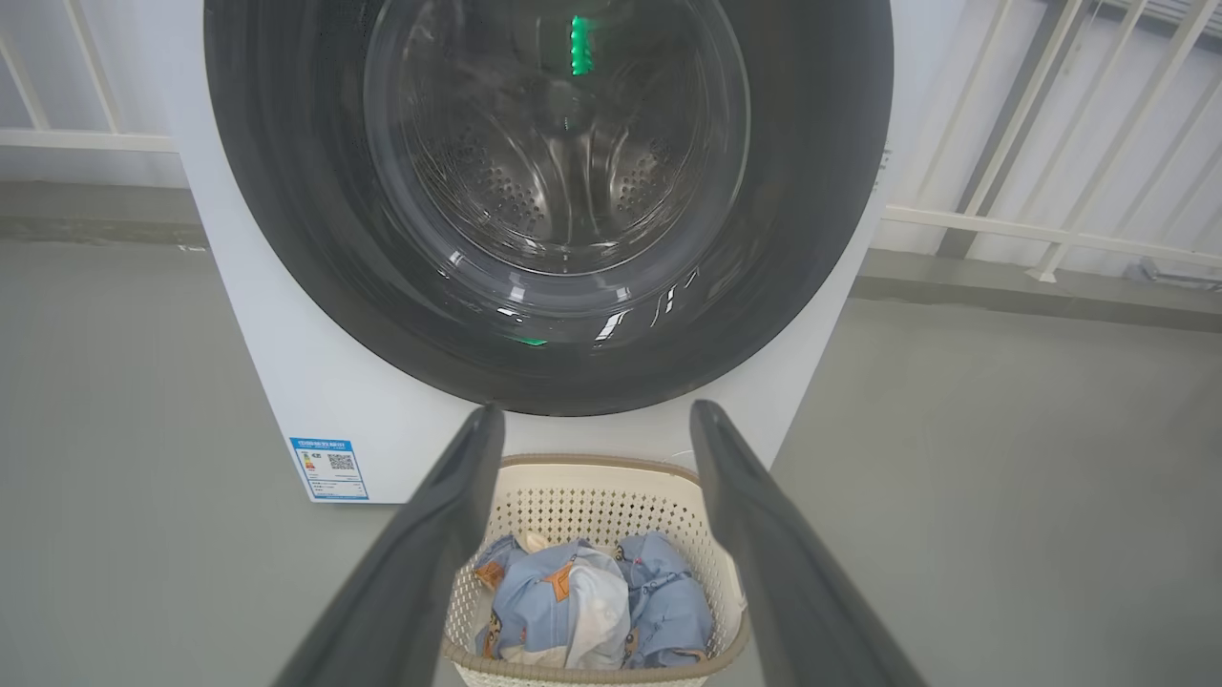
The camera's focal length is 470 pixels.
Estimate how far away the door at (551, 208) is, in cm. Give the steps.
True span ≈ 47.4 cm
Edge pixels: (249, 208), (864, 208)
Span in pixels = 864 - 249 = 615 px
Depth = focal length × true span / span in pixels = 470 × 47.4 / 615 = 36.2 cm
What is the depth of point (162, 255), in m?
1.10
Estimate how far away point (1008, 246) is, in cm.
145.4
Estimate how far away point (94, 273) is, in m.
1.00
